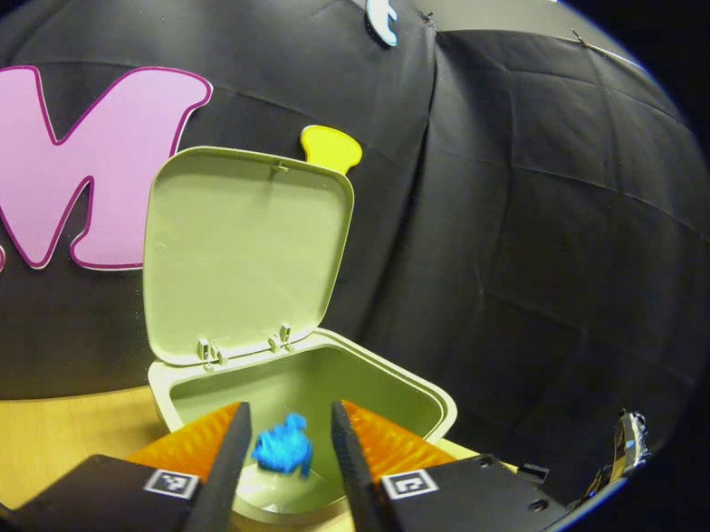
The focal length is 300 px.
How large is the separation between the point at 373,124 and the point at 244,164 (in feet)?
1.44

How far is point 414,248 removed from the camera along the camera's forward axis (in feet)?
2.32

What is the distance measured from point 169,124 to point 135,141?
49 millimetres

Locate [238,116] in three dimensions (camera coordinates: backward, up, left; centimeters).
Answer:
(-32.5, 23.6, 14.4)

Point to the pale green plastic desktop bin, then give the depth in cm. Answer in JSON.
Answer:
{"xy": [429, 395], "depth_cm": 24.3}

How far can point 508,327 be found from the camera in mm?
623

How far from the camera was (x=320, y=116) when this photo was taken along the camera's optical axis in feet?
1.41

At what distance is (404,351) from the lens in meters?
0.75

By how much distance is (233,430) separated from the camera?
0.10m

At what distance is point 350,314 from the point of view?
2.316 feet

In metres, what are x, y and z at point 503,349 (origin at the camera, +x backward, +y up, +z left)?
(-0.627, -0.221, -0.378)

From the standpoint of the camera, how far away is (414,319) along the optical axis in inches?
28.62

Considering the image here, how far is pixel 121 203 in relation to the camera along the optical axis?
9.88 inches

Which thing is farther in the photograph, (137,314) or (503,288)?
(503,288)

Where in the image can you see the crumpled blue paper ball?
[284,450]

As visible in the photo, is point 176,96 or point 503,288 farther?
point 503,288

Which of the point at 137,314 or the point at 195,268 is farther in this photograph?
the point at 137,314

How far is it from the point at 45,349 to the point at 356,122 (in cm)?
68.5

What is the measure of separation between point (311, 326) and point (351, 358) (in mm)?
61
